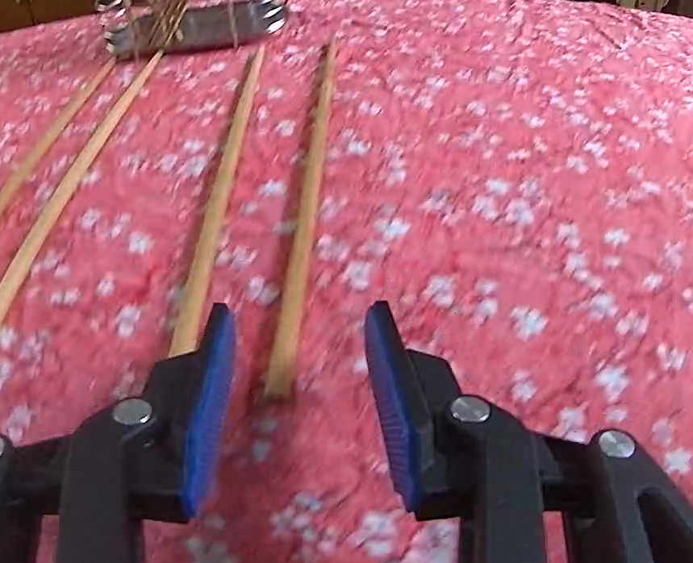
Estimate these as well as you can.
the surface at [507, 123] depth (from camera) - 24 cm.
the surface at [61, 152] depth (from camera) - 23 cm.
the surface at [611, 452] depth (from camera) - 7 cm.
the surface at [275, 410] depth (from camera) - 14 cm.
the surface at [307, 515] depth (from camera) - 12 cm.
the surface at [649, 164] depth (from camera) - 21 cm.
